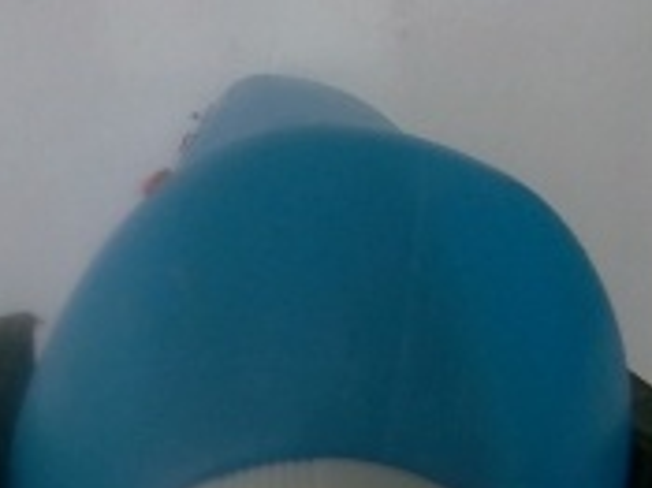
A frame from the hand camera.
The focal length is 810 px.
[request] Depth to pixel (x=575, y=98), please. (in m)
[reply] Approximately 0.217 m
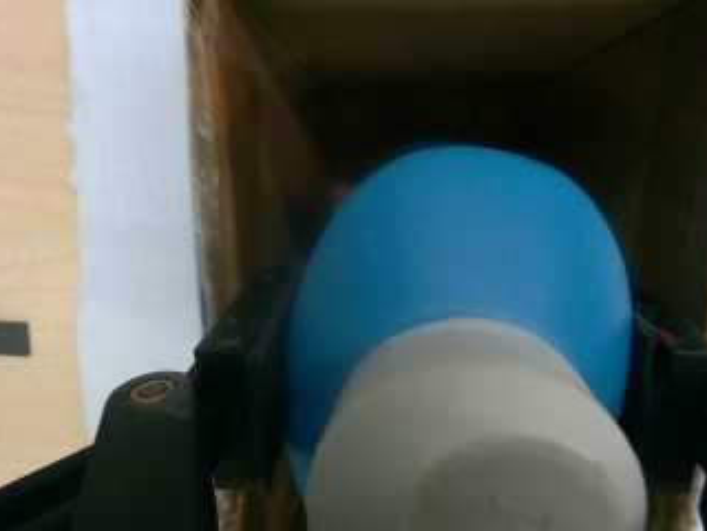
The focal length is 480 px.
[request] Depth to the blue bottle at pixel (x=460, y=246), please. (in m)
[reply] Approximately 0.071 m
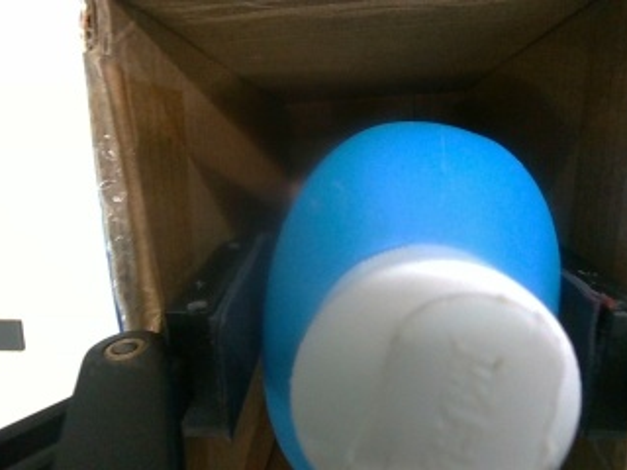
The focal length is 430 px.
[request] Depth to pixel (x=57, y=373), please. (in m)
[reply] Approximately 0.301 m
